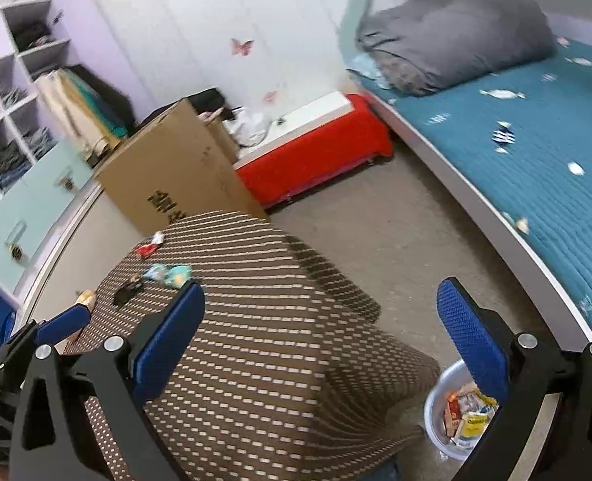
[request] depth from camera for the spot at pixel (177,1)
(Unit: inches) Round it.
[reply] I'd say 42 inches.
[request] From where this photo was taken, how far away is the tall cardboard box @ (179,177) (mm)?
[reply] It's roughly 1063 millimetres from the lens.
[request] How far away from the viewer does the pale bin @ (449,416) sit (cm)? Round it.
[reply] The camera is 58 centimetres from the pale bin @ (449,416).
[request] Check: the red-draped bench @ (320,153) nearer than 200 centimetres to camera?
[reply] Yes.
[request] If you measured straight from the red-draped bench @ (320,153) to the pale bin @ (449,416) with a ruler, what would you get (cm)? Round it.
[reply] 126 centimetres
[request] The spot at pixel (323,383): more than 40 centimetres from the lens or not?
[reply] No.
